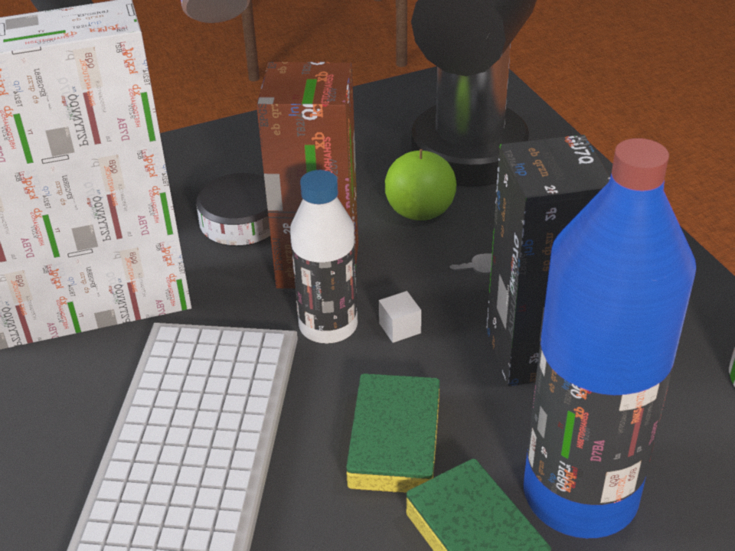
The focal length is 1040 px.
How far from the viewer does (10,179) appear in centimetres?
82.4

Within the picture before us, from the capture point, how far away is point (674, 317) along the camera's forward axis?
2.072 ft

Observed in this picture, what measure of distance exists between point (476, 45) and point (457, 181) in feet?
0.515

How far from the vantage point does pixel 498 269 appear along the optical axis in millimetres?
858

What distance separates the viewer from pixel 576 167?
0.775 metres

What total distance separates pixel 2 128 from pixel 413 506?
16.69 inches

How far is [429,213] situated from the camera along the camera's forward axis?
3.373 feet

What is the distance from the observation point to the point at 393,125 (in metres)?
1.192

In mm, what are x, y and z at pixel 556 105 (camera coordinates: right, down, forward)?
(455, -409, 2500)

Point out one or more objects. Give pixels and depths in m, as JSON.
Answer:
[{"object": "sponge", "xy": [393, 433], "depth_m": 0.811}, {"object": "can", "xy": [234, 210], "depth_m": 1.019}]

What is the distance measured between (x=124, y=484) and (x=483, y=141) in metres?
0.524

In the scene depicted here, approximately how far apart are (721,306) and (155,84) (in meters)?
1.948

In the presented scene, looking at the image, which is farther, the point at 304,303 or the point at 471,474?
the point at 304,303

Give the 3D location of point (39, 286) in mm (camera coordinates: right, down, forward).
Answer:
(-284, 10, 897)

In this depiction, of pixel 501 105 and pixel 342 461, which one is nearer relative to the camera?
pixel 342 461

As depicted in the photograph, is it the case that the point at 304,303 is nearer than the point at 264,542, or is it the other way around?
the point at 264,542

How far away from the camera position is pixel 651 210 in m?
0.600

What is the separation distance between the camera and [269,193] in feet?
2.981
